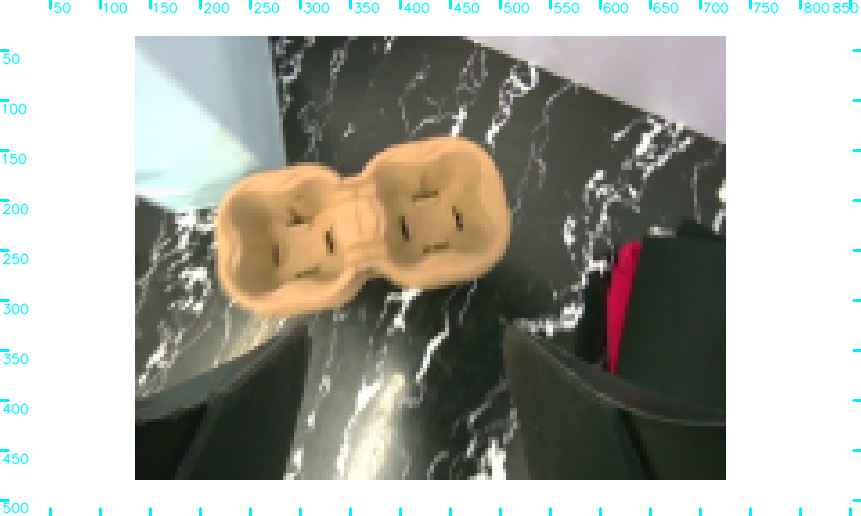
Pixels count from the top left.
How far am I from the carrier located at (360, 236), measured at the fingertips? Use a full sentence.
The straight-line distance between the gripper tips and the carrier located at (360, 236) is 14.6 cm.
